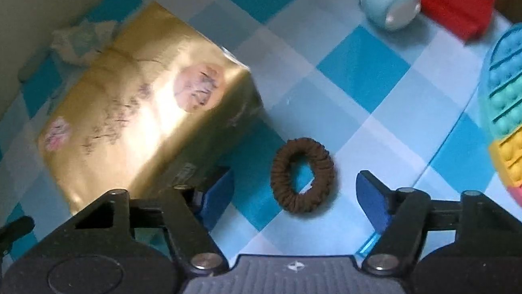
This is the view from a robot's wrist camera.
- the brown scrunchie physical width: 0.039 m.
